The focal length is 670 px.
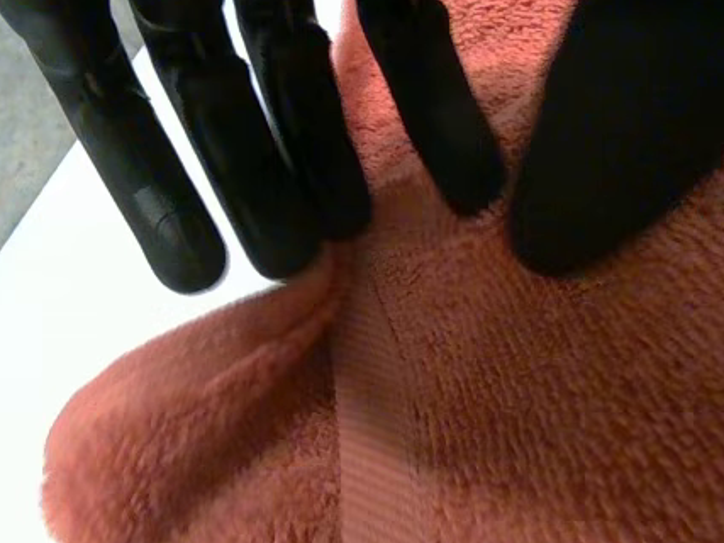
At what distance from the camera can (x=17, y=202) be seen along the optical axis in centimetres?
53.3

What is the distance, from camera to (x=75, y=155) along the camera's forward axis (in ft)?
1.743

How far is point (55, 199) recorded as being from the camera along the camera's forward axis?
1.671ft

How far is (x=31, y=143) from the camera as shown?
534 millimetres
